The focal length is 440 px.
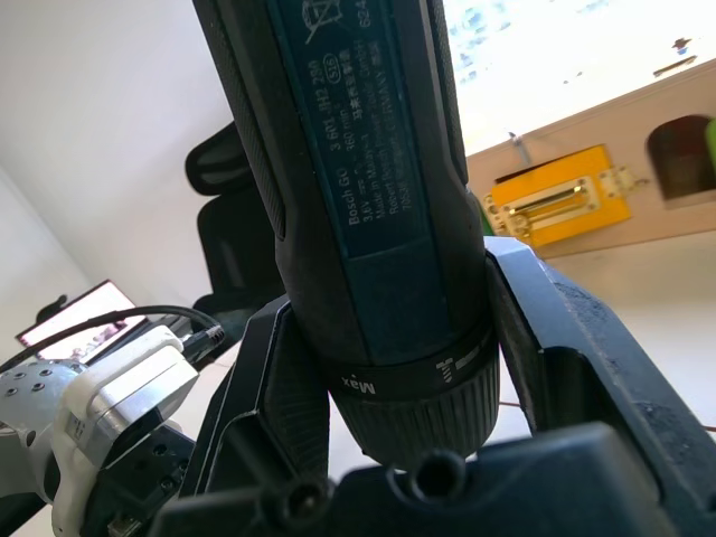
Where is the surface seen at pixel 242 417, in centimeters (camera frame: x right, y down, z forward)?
(-1.6, 2.1, 6.0)

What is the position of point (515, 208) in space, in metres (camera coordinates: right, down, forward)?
(0.150, -0.054, 0.417)

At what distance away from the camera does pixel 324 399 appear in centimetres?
8.6

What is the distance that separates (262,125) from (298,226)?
0.015m

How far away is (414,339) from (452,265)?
13mm

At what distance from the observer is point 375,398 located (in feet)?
0.253

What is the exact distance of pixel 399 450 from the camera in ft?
0.281

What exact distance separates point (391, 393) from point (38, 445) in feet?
0.646

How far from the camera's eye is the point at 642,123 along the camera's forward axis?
0.336m

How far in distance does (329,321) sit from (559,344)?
0.034 meters

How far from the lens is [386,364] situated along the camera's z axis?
2.87 inches

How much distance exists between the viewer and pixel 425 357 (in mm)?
73

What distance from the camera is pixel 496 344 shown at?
0.083 metres

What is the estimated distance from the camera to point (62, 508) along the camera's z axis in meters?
0.174

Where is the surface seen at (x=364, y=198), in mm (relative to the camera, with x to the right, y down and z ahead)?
(1, -9, 62)

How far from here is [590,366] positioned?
0.055 meters

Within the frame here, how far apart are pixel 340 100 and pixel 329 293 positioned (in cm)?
2.8

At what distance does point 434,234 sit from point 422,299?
0.41 inches
